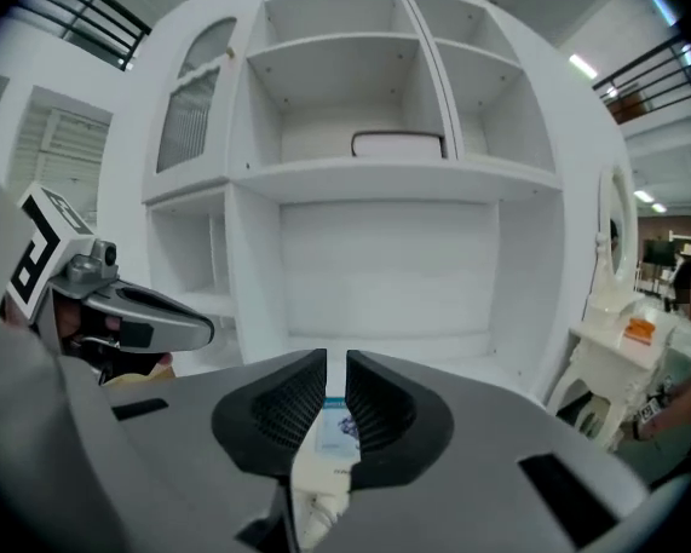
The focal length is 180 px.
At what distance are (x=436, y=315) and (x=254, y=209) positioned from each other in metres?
0.59

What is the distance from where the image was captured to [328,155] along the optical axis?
0.47 m

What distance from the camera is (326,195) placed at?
0.44 metres

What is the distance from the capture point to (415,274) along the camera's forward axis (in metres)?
0.53

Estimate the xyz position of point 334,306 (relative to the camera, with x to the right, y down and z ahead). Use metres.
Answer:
(-0.034, 0.096, 0.572)

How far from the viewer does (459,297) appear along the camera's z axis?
53.0 cm

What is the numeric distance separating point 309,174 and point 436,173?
22.7cm

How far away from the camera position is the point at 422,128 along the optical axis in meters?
0.31

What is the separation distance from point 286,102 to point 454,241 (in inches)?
26.17

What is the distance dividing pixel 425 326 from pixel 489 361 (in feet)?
0.86

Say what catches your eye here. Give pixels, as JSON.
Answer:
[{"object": "dryer", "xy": [317, 493]}]

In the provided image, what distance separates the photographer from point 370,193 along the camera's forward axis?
429 millimetres

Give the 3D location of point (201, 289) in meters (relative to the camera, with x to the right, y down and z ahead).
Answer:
(-0.431, 0.045, 0.463)

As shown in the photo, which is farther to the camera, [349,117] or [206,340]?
[349,117]

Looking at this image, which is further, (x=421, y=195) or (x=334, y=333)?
(x=334, y=333)

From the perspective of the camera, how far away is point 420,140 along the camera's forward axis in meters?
0.25

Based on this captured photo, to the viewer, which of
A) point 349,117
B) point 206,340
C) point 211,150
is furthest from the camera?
point 349,117

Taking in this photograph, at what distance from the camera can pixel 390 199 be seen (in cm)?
48.8
